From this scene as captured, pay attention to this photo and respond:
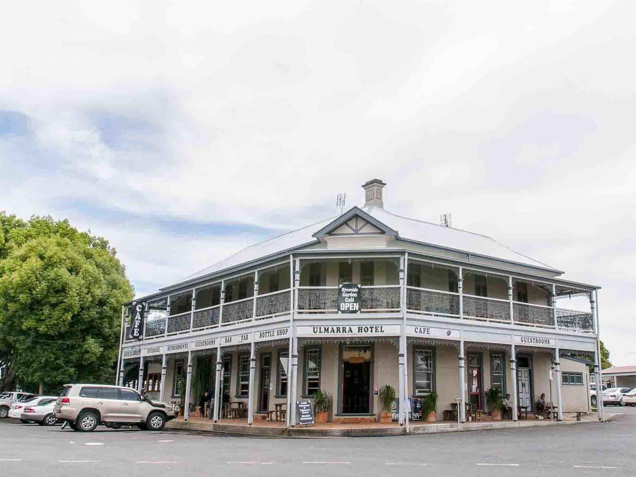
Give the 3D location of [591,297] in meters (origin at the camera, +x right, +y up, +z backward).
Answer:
(10.94, -2.37, -26.30)

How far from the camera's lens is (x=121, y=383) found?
32.1m

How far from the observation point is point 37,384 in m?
38.3

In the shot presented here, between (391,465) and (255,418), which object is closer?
(391,465)

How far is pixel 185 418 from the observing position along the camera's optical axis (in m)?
26.7

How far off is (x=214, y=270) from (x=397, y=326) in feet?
45.5

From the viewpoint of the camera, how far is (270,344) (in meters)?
23.8

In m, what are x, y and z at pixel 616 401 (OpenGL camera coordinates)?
(20.47, -11.22, -45.00)

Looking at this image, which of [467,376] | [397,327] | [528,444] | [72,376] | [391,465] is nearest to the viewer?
[391,465]

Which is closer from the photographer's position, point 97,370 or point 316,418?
point 316,418

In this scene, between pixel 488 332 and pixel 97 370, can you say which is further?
pixel 97 370

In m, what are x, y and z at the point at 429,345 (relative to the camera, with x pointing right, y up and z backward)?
(4.01, -3.87, -23.95)

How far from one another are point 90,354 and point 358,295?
18.2 metres

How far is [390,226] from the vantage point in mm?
26048

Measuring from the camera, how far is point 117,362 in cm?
3662

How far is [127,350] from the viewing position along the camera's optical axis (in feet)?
106

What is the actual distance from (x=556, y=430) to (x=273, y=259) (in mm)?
10672

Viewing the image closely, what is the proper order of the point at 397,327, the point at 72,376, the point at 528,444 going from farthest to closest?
the point at 72,376
the point at 397,327
the point at 528,444

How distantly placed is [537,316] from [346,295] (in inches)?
330

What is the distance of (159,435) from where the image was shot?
19.6m

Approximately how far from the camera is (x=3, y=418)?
3384 centimetres

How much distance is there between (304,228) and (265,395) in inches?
333

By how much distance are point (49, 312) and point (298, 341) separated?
16.1 metres
